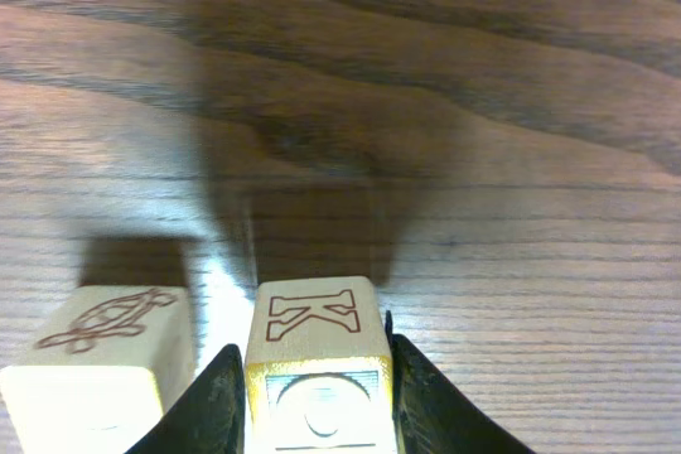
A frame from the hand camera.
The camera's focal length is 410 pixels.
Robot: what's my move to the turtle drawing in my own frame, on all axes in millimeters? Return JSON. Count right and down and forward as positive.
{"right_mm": -45, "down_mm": -12, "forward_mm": 4}

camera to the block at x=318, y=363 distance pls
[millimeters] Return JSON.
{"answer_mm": 81}

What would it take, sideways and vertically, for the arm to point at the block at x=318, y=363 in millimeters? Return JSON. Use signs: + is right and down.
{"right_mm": 3, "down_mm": -12}

